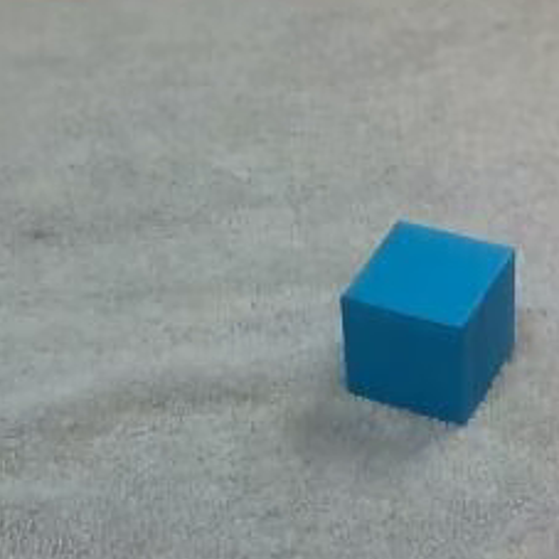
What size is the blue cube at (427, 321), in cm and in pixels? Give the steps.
Actual size ≈ 5.5 cm
Endpoints: (406, 408), (450, 231)
Size in the image = sqrt((450 - 406)^2 + (408 - 231)^2) = 182 px
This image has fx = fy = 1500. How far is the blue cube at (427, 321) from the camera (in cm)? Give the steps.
Distance from the camera = focal length * actual size / size in the image = 1500 * 5.5 / 182 = 45.3 cm
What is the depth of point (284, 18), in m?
0.626
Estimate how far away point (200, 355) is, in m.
0.483
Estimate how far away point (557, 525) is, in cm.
41.6
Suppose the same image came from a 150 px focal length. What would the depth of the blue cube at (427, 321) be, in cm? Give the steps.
Distance from the camera = focal length * actual size / size in the image = 150 * 5.5 / 182 = 4.5 cm
